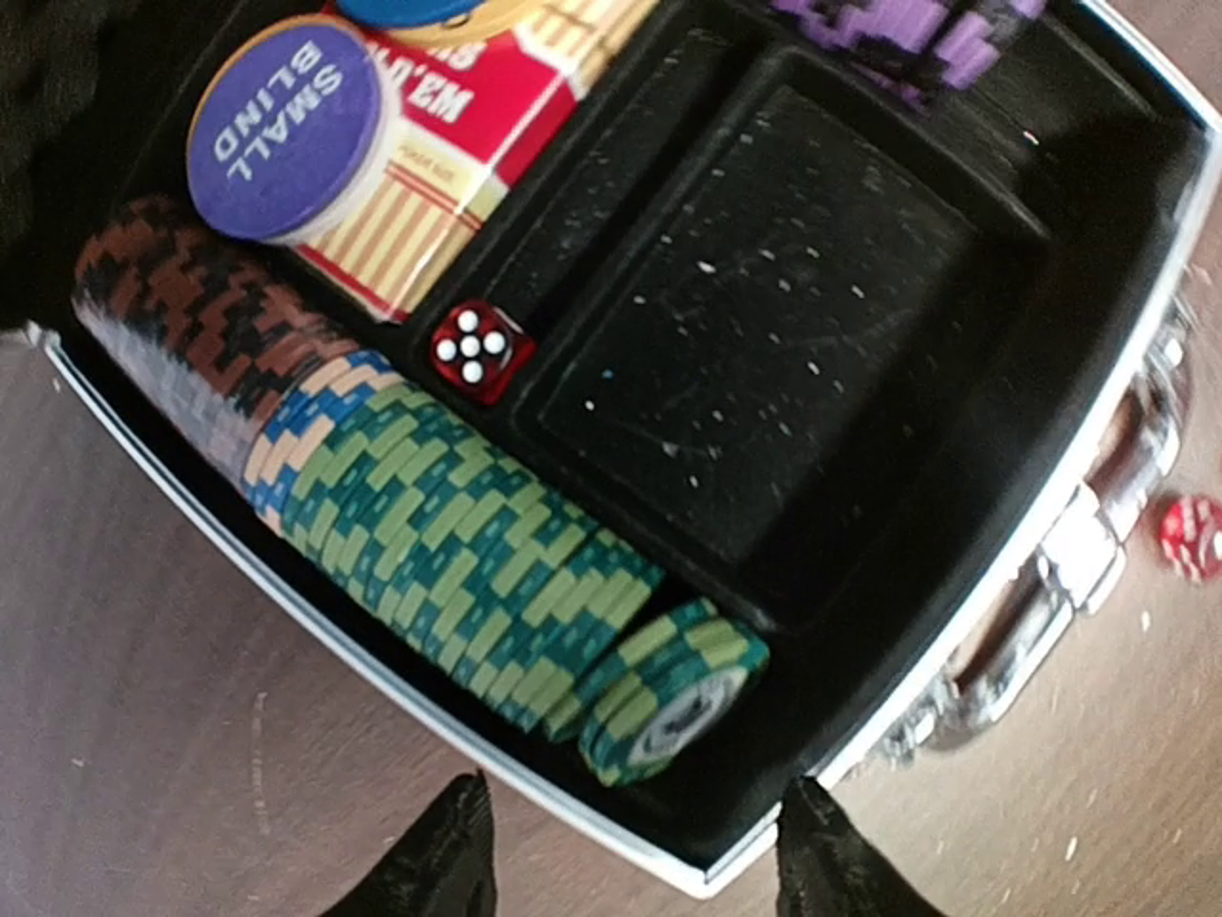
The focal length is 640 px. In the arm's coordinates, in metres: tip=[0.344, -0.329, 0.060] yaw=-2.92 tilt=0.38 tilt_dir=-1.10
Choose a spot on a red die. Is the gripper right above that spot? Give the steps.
Red die: at (482, 348)
Where the gripper would land: (639, 777)
Gap right in the picture ≈ -0.031 m
Gap up in the picture ≈ 0.075 m
Picture right, in the arm's axes = (cos(yaw), sin(yaw)) = (cos(-2.92), sin(-2.92)) = (-0.976, -0.220)
Picture up, in the arm's axes = (-sin(yaw), cos(yaw)) = (0.220, -0.976)
Move = gap right × picture right + gap up × picture up = -0.031 × (-0.976, -0.220) + 0.075 × (0.220, -0.976) = (0.047, -0.066) m
New position = tip + move = (0.344, -0.329) + (0.047, -0.066) = (0.391, -0.395) m
Distance to move = √(0.047² + (-0.066)²) = 0.081 m
Lined up (within 0.02 m)? 0.081 ≥ 0.02, so no
